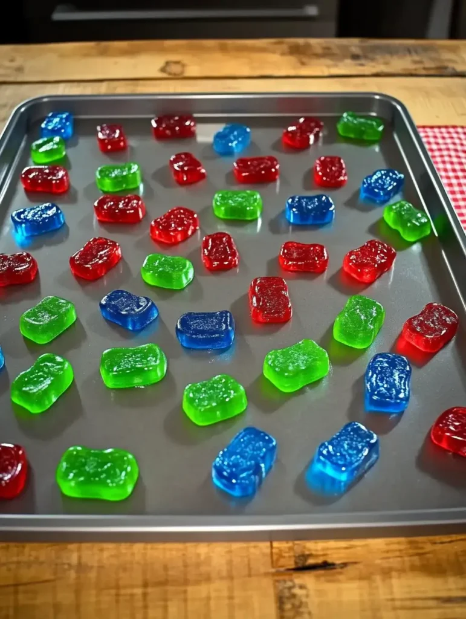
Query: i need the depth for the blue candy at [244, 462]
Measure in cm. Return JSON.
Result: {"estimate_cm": 57.2}
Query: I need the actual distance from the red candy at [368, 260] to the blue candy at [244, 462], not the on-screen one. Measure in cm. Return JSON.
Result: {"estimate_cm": 20.6}
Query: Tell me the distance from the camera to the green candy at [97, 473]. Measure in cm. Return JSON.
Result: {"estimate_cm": 56.7}
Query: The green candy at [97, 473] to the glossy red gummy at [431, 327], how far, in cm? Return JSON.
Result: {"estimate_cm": 24.4}
